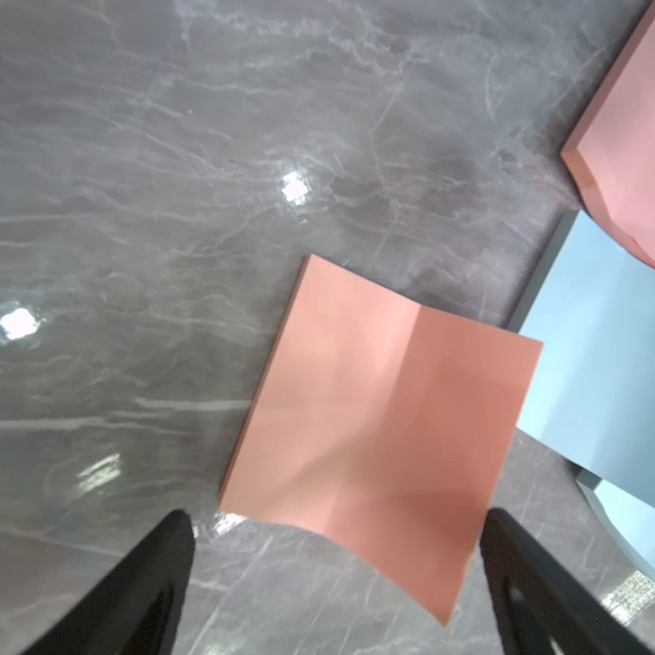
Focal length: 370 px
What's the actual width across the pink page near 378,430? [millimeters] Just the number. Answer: 71
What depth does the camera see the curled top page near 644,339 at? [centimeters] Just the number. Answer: 14
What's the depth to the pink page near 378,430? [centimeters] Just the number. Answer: 12
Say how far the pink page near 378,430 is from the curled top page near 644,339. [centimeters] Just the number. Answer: 11
